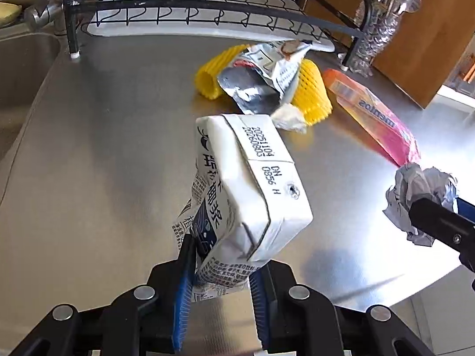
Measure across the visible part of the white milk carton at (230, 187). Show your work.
True span ≈ 5.3 cm
Opposite edges: (204, 117), (260, 267)
Span in the image = sqrt((260 - 204)^2 + (267 - 117)^2) = 160 px
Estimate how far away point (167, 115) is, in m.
0.254
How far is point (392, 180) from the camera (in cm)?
26.1
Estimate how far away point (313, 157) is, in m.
0.255
